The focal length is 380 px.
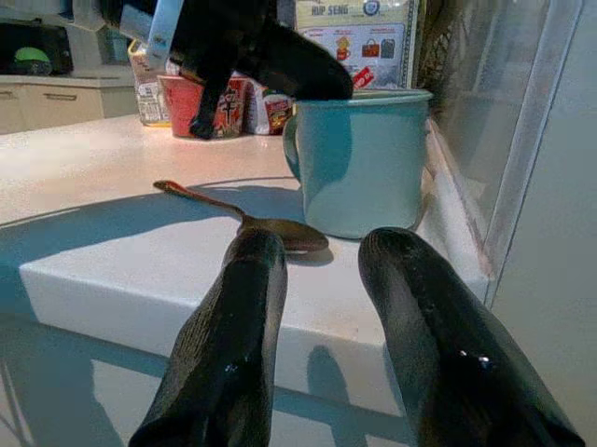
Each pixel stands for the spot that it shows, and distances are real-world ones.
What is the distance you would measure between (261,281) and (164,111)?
24.75 inches

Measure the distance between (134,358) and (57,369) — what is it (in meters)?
0.071

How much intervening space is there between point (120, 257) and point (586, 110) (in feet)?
0.697

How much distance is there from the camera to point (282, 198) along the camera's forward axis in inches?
12.05

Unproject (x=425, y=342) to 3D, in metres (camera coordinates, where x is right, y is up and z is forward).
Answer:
(0.022, -0.021, 0.065)

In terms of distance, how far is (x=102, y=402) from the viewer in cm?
23.9

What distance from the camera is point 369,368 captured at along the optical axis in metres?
0.149

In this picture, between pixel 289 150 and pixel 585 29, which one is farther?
pixel 289 150

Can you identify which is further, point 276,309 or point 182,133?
point 182,133

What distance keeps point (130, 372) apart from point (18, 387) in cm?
11.3

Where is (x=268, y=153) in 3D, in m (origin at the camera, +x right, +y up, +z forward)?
(-0.035, 0.082, 0.472)

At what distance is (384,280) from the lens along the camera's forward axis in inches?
3.47

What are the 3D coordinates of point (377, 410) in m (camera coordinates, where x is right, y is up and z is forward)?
(0.034, -0.080, 0.157)

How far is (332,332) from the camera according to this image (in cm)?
15.3

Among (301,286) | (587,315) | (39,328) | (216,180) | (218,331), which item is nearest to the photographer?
(218,331)

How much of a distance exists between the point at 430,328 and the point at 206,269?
15.2 cm

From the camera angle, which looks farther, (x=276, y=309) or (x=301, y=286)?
(x=301, y=286)

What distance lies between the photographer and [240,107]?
55.2 cm

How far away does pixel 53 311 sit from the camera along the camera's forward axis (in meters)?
0.198

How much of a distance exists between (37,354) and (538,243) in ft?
0.901

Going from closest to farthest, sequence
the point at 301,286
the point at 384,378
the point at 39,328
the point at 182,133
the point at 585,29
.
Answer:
1. the point at 585,29
2. the point at 384,378
3. the point at 301,286
4. the point at 39,328
5. the point at 182,133

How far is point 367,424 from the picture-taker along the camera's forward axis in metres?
0.167

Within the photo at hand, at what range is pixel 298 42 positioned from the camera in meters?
0.207
